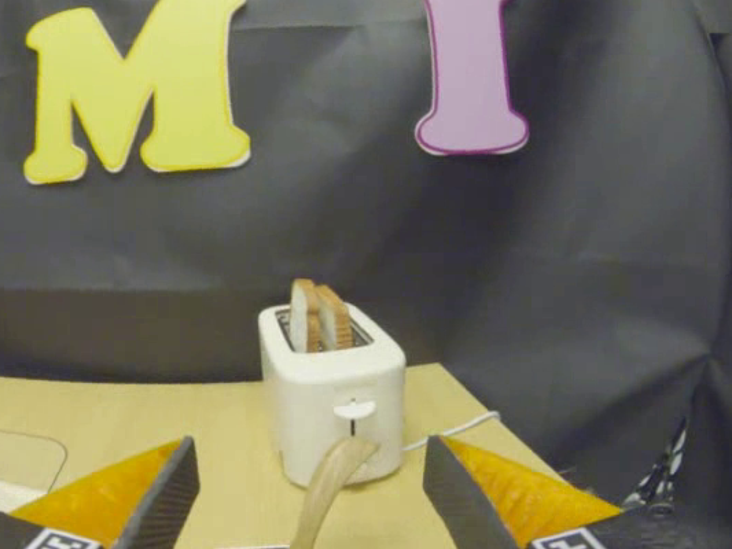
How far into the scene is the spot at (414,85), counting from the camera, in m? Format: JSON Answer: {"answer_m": 0.532}
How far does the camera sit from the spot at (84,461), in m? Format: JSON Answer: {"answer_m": 0.391}
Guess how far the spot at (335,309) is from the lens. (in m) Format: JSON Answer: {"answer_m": 0.462}
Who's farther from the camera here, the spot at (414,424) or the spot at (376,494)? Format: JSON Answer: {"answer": "spot at (414,424)"}
